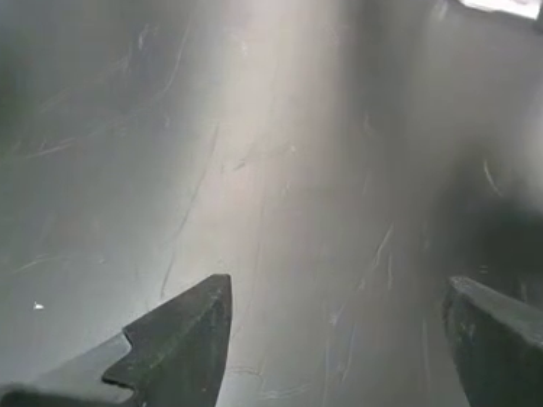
Query: depth from camera for pixel [382, 268]
A. 23.3 centimetres
B. 51.1 centimetres
Result: A
Query: is pixel [472, 81] further away than 13 centimetres from cam
A. Yes
B. No
Result: A
Query: Range to pixel [342, 38]?
A. 33.4 centimetres
B. 67.2 centimetres
Result: A
